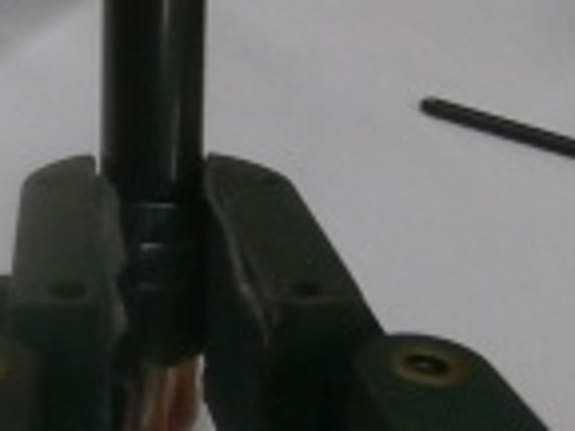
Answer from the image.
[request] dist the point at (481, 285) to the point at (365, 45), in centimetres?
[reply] 10.7
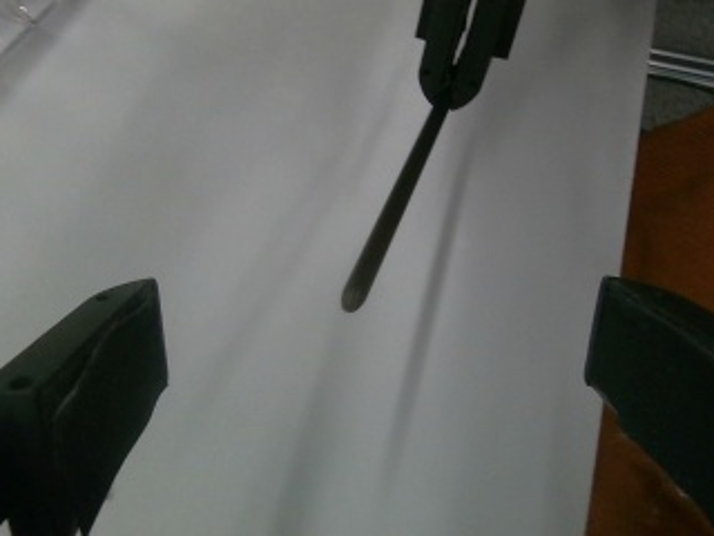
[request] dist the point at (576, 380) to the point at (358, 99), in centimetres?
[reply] 16.3
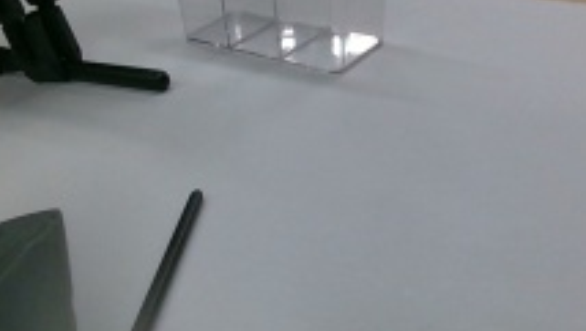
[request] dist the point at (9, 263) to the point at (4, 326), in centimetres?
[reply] 0.7
